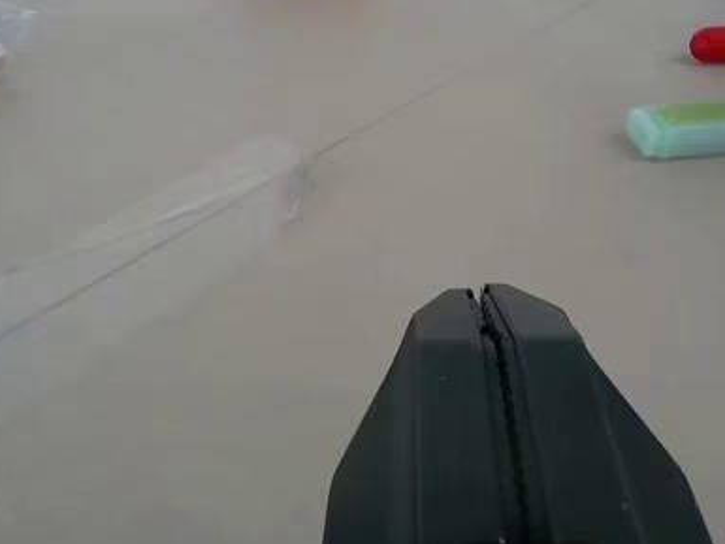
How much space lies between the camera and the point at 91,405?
7.55 inches

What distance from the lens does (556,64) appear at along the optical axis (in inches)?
13.87

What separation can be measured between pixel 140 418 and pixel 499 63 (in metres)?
0.25

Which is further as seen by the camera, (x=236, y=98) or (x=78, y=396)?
(x=236, y=98)

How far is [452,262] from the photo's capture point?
22.7 cm

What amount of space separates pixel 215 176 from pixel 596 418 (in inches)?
9.24

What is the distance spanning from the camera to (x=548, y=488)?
0.199 ft

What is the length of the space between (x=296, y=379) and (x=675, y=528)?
0.14 metres

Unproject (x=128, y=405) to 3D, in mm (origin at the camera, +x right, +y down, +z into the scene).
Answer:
(-58, 33, 191)

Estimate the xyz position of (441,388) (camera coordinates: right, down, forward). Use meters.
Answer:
(0.008, 0.011, 0.071)

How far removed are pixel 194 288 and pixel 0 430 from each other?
65 mm

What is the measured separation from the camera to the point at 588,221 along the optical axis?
0.780 feet

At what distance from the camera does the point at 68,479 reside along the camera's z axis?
173mm

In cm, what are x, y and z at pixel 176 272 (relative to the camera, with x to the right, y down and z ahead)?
(-5.7, 0.0, 23.5)

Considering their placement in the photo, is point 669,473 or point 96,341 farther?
point 96,341

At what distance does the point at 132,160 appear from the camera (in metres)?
0.30

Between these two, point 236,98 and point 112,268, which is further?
point 236,98

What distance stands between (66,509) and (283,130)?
0.609 ft

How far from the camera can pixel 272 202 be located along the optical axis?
26.4 cm

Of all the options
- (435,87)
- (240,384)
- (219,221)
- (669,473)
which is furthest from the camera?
(435,87)

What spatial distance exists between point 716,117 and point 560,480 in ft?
0.81

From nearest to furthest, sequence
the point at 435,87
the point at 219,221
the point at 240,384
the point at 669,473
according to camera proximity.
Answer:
the point at 669,473
the point at 240,384
the point at 219,221
the point at 435,87

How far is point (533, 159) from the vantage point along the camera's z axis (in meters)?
0.28
